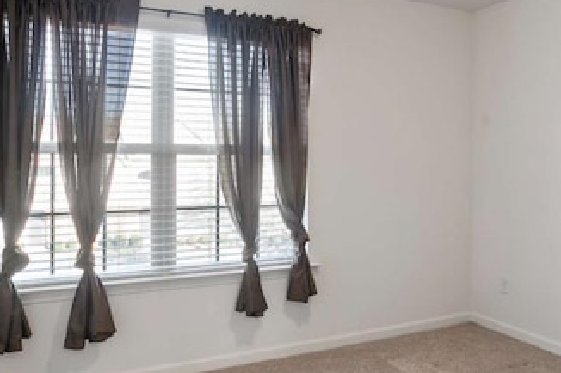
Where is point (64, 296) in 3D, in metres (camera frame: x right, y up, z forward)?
(-1.20, -0.62, 3.30)

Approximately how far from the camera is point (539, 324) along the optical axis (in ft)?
12.6

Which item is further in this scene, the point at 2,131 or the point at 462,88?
the point at 462,88

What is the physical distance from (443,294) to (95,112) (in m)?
2.92

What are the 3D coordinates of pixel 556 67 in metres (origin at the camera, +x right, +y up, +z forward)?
(1.93, 0.83, 3.62)

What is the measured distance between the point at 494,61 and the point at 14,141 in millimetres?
3350

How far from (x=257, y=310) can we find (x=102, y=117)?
152 centimetres

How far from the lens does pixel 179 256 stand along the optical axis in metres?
3.59

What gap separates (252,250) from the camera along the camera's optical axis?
3626mm

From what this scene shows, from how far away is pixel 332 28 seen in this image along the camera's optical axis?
388cm

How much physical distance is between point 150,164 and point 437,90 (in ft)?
7.50

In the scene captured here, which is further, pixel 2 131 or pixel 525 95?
pixel 525 95

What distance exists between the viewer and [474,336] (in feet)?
13.5

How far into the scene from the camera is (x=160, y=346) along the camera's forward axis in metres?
3.52

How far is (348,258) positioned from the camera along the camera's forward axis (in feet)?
13.2

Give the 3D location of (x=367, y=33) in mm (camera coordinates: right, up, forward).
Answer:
(653, 1137, 3994)

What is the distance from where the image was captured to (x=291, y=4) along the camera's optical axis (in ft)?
12.3

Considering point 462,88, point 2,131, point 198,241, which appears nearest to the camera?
point 2,131

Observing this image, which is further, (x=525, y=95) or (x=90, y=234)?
(x=525, y=95)

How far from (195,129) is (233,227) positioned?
2.26 feet

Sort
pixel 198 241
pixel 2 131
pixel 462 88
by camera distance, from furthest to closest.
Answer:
pixel 462 88 > pixel 198 241 > pixel 2 131

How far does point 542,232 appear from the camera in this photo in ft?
12.4

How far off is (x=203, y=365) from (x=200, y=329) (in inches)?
8.9
